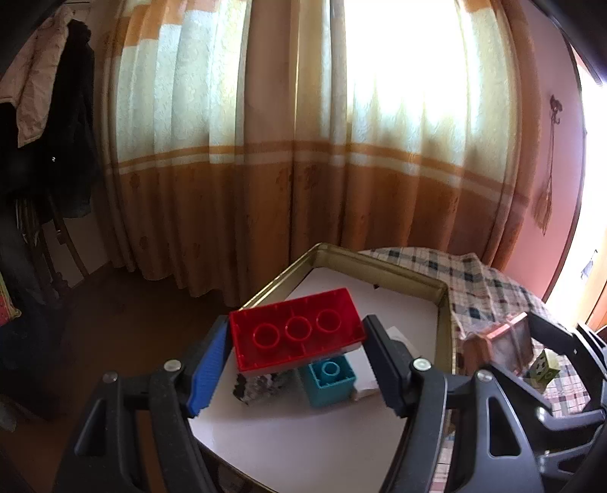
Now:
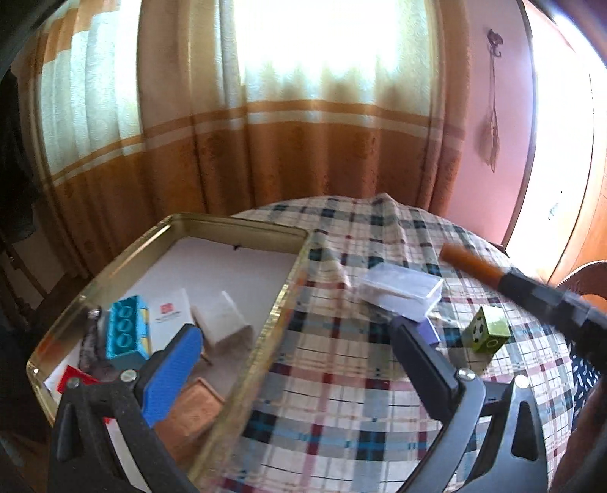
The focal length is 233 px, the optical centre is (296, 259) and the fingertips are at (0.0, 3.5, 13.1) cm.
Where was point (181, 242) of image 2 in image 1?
[317, 271]
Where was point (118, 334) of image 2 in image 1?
[323, 361]
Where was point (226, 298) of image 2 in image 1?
[398, 333]
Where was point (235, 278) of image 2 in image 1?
[386, 315]
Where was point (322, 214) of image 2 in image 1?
[429, 266]
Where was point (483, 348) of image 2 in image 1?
[542, 379]
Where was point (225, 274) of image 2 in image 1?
[377, 311]
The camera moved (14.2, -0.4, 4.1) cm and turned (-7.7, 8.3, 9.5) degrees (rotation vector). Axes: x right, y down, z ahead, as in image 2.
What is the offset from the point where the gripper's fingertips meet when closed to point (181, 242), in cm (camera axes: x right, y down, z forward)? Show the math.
In image 1: (317, 271)
Lens distortion: too large to triangulate
Depth by eye: about 29.5 cm
Right of the camera: about -16.1 cm
Down from the camera: about -2.4 cm
From the fingertips = (right, down, depth) - fingertips = (-16.1, -2.4, 29.5) - (0.0, 3.5, 13.1) = (-16.1, -5.9, 16.4) cm
Is that point where the fingertips would close? no
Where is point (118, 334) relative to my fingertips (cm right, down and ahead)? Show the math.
In image 1: (323, 361)
Lens distortion: too large to triangulate
Depth by eye: about 13.8 cm
Right of the camera: about -14.3 cm
Down from the camera: about 6.0 cm
From the fingertips = (right, down, depth) - fingertips = (-14.3, 6.0, 13.8) - (0.0, 3.5, 13.1) = (-14.3, 2.5, 0.7) cm
Is that point where the fingertips would close? no
